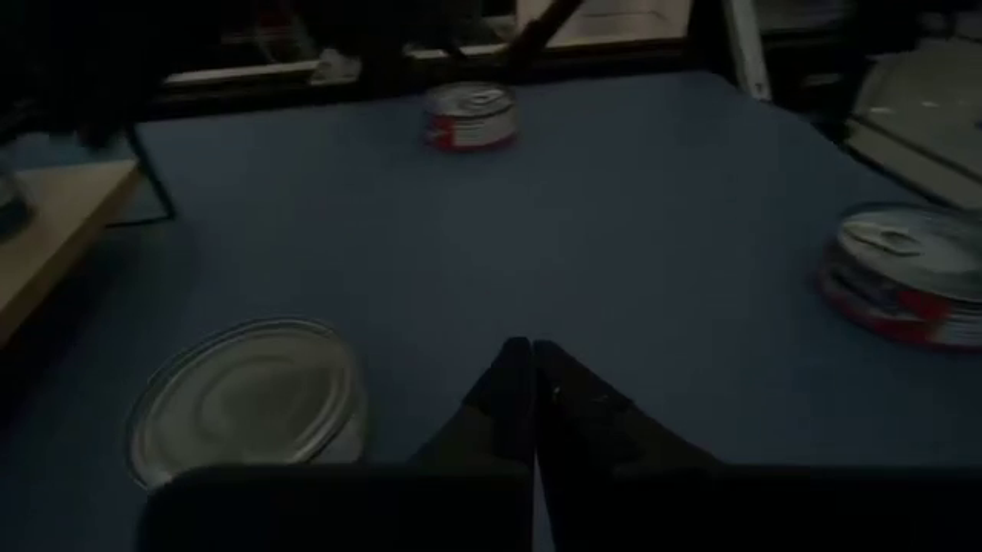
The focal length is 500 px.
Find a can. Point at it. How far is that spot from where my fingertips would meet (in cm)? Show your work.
Where the fingertips would meet: pixel (540, 367), depth ≈ 11.0 cm
Can: pixel (471, 123), depth ≈ 40.3 cm
Forward = object depth - fingertip depth = 40.3 - 11.0 = 29.3 cm
Right of the fingertips ≈ -2.8 cm
Down from the fingertips ≈ -14.7 cm
Straight-line distance = √(forward² + right² + down²) = √(29.3² + (-2.8)² + (-14.7)²) = 32.9 cm
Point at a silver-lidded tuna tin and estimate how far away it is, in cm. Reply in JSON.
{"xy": [253, 400], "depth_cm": 18.5}
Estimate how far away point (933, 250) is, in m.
0.240
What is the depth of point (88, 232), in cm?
27.0
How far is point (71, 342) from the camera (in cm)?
25.6
